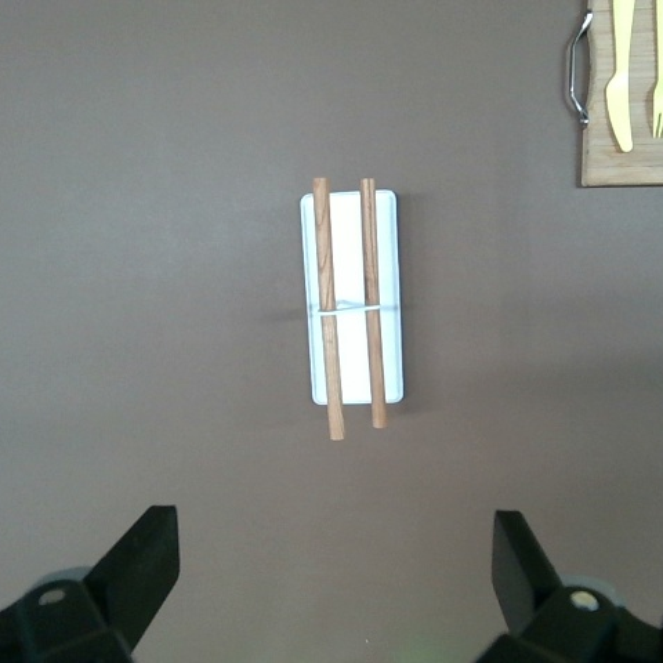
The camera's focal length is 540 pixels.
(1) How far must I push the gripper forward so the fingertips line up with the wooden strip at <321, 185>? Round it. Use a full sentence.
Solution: For the fingertips to be even with the wooden strip at <321, 185>, the arm must advance 32 centimetres.
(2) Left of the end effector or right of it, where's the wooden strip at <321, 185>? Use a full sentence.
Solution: Relative to the gripper, the wooden strip at <321, 185> is on the left.
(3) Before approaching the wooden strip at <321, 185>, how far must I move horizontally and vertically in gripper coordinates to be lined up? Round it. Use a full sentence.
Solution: The gripper should go 3 centimetres to the left and 17 centimetres up.
